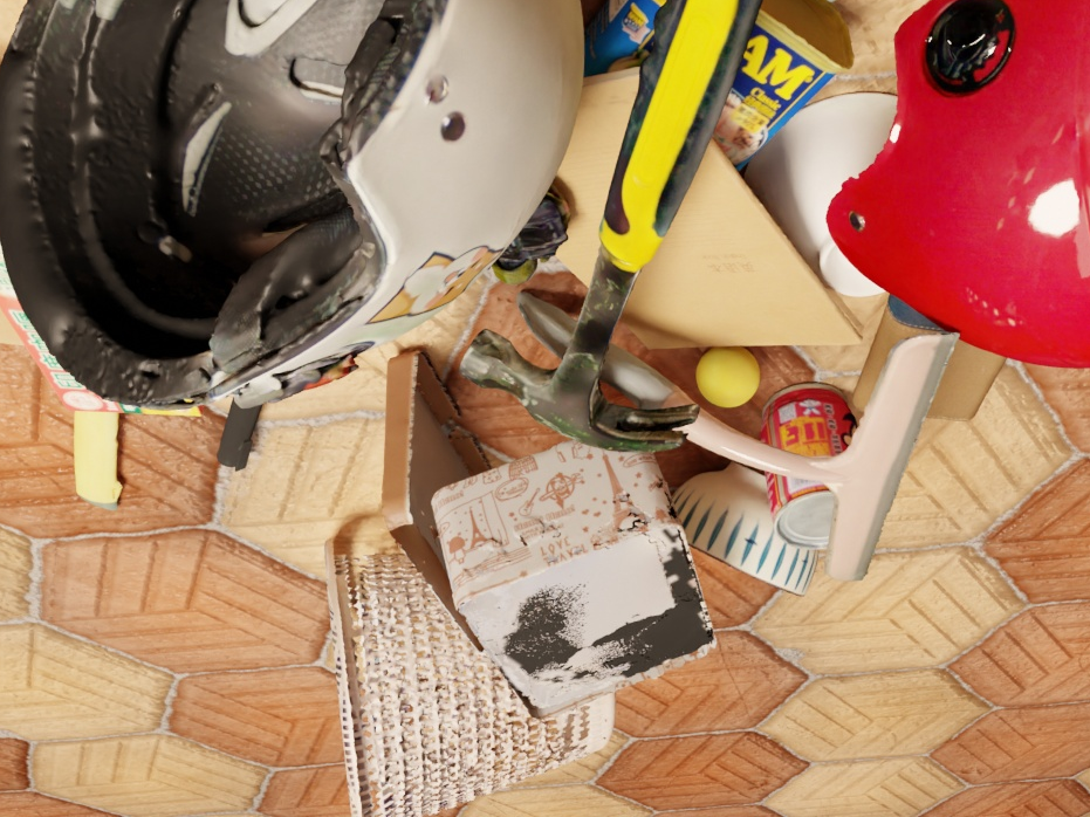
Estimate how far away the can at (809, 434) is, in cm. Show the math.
Edges: (824, 383), (788, 542)
Actual size across the line of sight: about 10.8 cm
Apparent size = sqrt((824 - 788)^2 + (542 - 383)^2) = 163 px
Focal length: about 1070 px
Depth = focal length * actual size / apparent size = 1070 * 10.8 / 163 = 70.9 cm
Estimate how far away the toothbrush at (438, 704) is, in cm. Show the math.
Edges: (360, 704), (496, 704)
Actual size across the line of sight: about 13.0 cm
Apparent size = 496 - 360 = 136 px
Depth = focal length * actual size / apparent size = 1070 * 13.0 / 136 = 102.3 cm
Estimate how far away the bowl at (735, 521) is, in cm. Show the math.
Edges: (674, 492), (816, 563)
Actual size across the line of sight: about 11.3 cm
Apparent size = sqrt((816 - 674)^2 + (563 - 492)^2) = 159 px
Depth = focal length * actual size / apparent size = 1070 * 11.3 / 159 = 76.0 cm
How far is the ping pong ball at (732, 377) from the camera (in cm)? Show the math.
Edges: (695, 377), (760, 377)
Actual size across the line of sight: about 4.1 cm
Apparent size = 760 - 695 = 65 px
Depth = focal length * actual size / apparent size = 1070 * 4.1 / 65 = 67.5 cm
